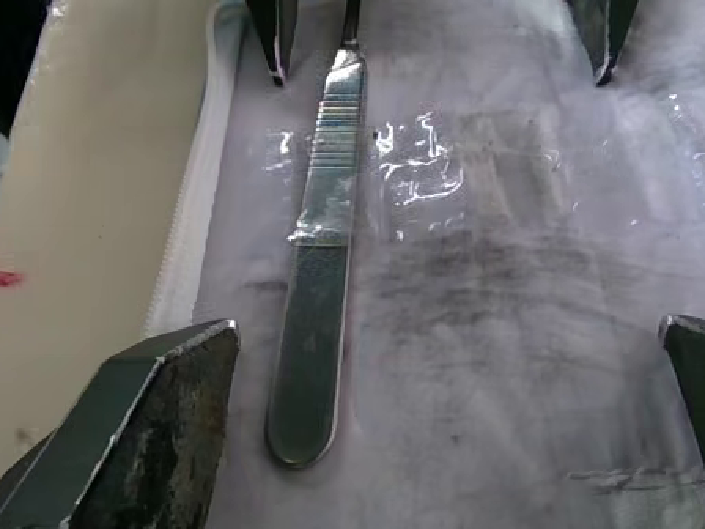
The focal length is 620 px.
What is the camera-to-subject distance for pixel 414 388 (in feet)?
0.328

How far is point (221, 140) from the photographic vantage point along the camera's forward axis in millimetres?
138

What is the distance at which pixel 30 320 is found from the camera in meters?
0.121

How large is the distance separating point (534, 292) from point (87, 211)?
0.308 feet

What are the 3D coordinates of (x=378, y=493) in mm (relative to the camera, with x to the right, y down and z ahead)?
(4, 35, 91)

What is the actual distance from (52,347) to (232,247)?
38 mm

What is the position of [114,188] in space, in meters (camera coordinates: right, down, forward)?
(-0.052, -0.016, 0.138)

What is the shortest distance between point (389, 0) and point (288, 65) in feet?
0.108

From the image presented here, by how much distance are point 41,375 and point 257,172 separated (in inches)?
2.20

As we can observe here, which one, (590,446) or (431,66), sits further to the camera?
(431,66)

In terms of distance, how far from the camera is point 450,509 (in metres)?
0.089

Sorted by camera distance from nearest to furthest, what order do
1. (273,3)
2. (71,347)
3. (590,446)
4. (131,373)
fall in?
1. (131,373)
2. (590,446)
3. (71,347)
4. (273,3)

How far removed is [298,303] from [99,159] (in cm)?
6.5

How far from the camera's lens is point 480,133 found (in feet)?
0.422

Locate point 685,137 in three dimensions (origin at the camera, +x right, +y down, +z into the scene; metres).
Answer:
(0.068, -0.026, 0.122)

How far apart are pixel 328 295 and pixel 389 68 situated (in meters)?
0.062

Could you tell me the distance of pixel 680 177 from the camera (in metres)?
0.117

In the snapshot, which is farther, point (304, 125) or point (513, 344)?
point (304, 125)

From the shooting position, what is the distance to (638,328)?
0.102 metres

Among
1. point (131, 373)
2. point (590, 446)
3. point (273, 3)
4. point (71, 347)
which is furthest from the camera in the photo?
point (273, 3)

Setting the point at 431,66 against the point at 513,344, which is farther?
the point at 431,66

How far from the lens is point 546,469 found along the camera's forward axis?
9.0 cm

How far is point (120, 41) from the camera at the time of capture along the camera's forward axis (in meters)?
0.168
